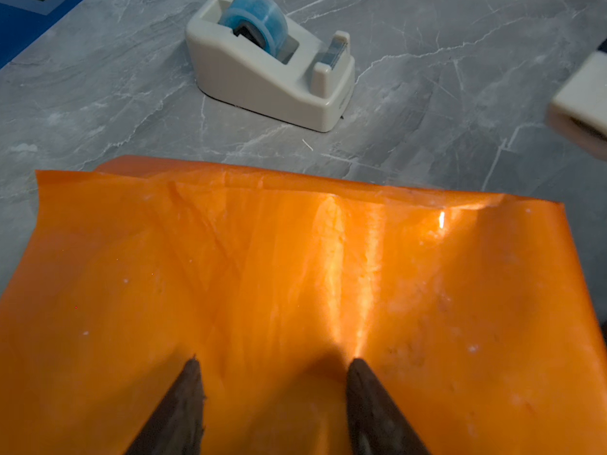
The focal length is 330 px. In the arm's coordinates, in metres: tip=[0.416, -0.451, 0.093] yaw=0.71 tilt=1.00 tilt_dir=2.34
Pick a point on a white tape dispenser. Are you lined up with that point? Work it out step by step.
White tape dispenser: pixel (265, 67)
Spot straight below the gripper: (279, 378)
Error right in the picture ≈ -0.011 m
Error up in the picture ≈ 0.170 m
Picture right, in the arm's axes = (cos(yaw), sin(yaw)) = (cos(0.71), sin(0.71)) = (0.758, 0.652)
Picture up, in the arm's axes = (-sin(yaw), cos(yaw)) = (-0.652, 0.758)
Move = error right · picture right + error up · picture up = -0.011 · (0.758, 0.652) + 0.170 · (-0.652, 0.758) = (-0.119, 0.122) m
Target = tip + move = (0.416, -0.451) + (-0.119, 0.122) = (0.297, -0.329) m
Distance to move = √((-0.119)² + 0.122²) = 0.170 m
Lined up (within 0.02 m)? 0.170 ≥ 0.02, so no
